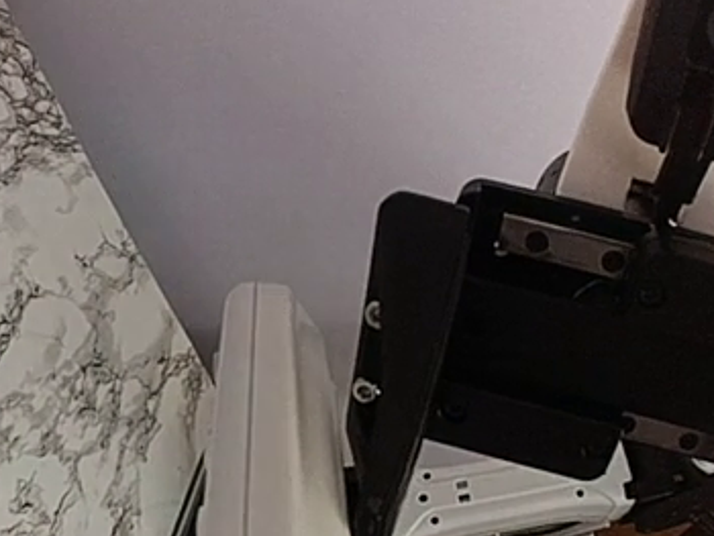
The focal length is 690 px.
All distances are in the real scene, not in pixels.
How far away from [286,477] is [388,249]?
0.065 metres

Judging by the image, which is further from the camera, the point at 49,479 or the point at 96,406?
the point at 96,406

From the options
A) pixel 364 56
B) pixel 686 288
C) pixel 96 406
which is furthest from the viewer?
pixel 364 56

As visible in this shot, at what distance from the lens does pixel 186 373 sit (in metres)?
0.600

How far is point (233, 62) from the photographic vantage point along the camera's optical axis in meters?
0.570

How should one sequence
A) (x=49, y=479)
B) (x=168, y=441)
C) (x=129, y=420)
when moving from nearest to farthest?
(x=49, y=479) → (x=129, y=420) → (x=168, y=441)

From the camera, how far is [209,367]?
2.247 feet

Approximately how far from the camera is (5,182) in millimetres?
436

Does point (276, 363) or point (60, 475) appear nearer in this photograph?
point (276, 363)

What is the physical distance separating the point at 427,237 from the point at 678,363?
7.4 cm

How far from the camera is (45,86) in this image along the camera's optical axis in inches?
20.90

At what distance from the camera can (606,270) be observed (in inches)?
6.37

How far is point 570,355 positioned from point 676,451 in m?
0.045

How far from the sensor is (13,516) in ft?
1.103

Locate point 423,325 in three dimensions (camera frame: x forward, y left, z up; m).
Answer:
(0.147, -0.014, -0.012)

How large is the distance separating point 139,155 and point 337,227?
0.631ft

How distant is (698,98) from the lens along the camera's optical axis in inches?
4.88

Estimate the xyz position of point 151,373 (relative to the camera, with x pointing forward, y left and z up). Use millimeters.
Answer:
(543, 168, -86)

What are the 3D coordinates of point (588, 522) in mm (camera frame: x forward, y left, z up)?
(488, -183, -191)

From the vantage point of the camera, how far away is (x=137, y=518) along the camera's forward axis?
449mm

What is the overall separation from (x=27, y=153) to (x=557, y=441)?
446mm

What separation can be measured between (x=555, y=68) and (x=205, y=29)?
0.301 meters
